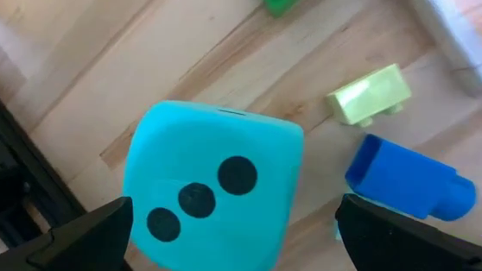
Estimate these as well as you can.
Which side of the teal die located at (211, 203), right or left from the camera's view, is nearer to the blue block located at (409, 180) for a hand to reach in?
=> right
Poking the blue block located at (409, 180) so it moves toward the image's vertical centre line: right or left side?
=> right
